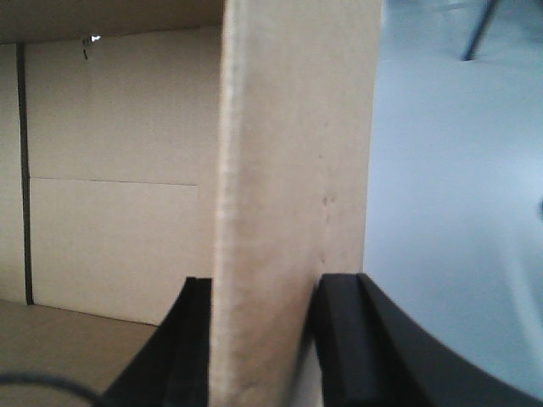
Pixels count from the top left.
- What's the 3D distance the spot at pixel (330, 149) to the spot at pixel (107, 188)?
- 30.1 cm
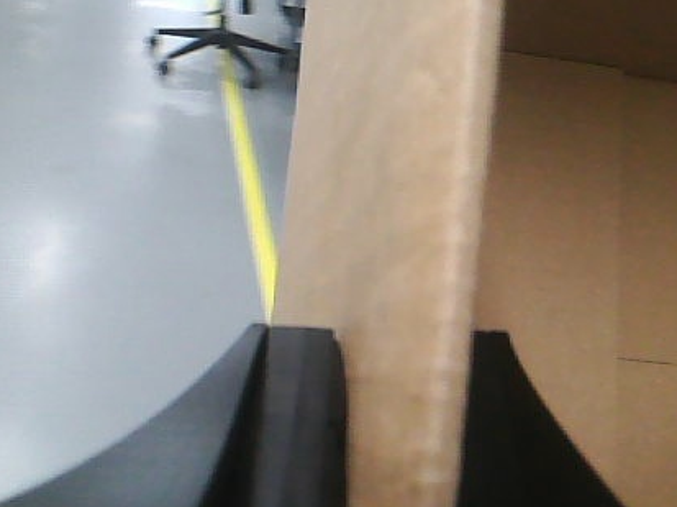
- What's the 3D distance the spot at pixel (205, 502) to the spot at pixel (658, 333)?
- 31.6 cm
